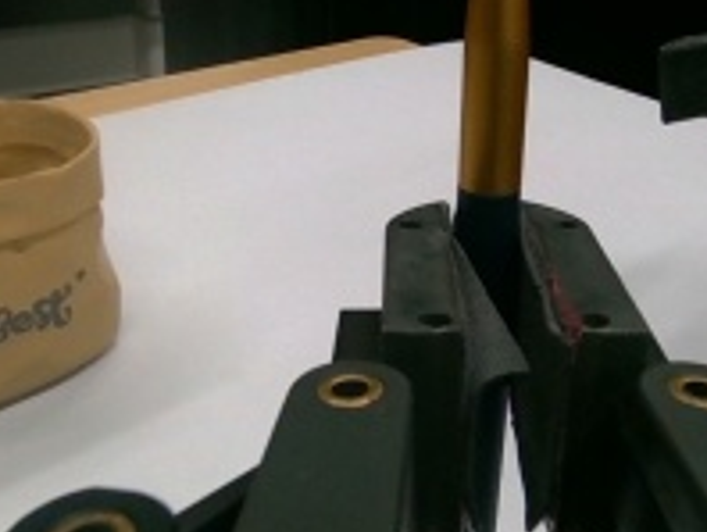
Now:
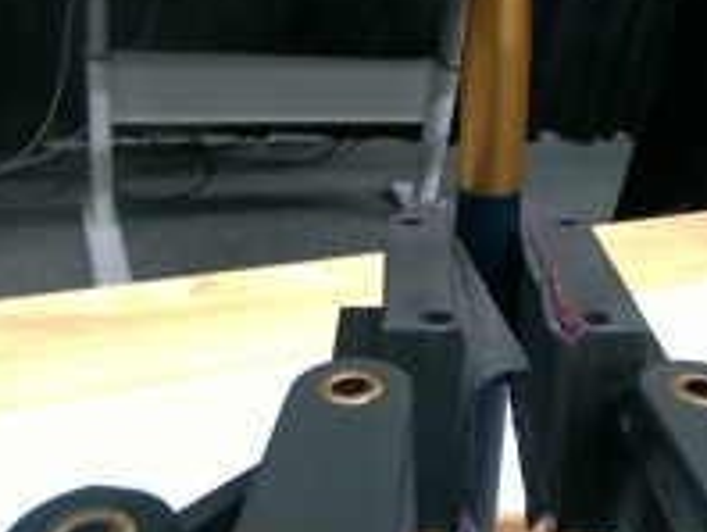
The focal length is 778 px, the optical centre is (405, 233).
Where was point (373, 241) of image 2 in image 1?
hidden
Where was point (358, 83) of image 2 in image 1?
[61, 48]
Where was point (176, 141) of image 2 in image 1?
out of view
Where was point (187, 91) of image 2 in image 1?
out of view
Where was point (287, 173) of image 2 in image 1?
hidden
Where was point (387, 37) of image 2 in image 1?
out of view
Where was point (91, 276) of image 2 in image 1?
out of view
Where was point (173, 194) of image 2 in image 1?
out of view
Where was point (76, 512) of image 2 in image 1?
on the gripper
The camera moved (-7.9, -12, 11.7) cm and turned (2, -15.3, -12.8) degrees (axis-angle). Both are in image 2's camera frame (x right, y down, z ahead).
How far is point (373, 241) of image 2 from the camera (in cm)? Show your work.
Same point in image 1: hidden, so can't triangulate
Depth ~ 184.6 cm
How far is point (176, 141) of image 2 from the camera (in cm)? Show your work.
Same point in image 1: out of view, so can't triangulate
Depth ~ 209.4 cm
